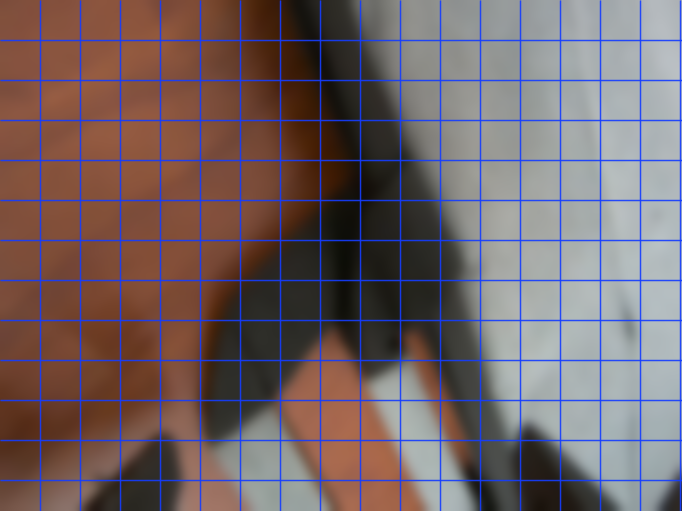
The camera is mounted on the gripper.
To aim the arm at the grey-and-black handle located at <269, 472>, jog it 26 mm left and 39 mm down.
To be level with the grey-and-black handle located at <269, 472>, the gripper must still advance 16 mm.
